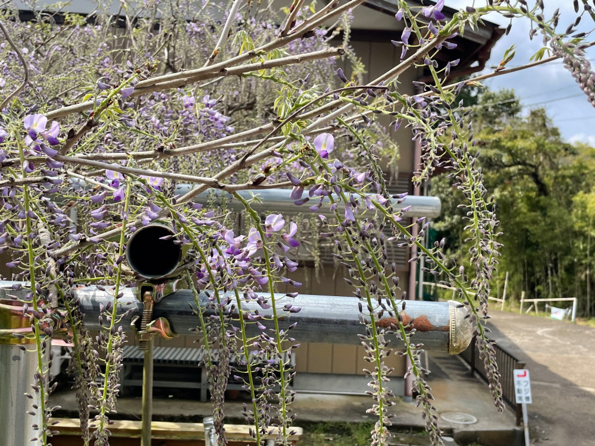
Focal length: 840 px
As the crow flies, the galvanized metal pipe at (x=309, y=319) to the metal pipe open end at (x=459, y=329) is 146 millimetres.
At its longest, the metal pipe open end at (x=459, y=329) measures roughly 49 millimetres.
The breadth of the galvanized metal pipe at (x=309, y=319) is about 44 millimetres.
